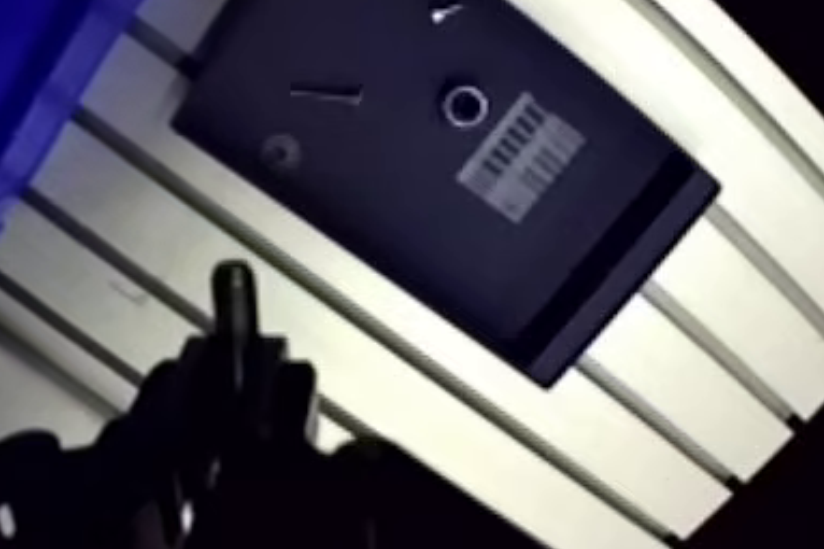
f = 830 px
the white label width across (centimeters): 4.9
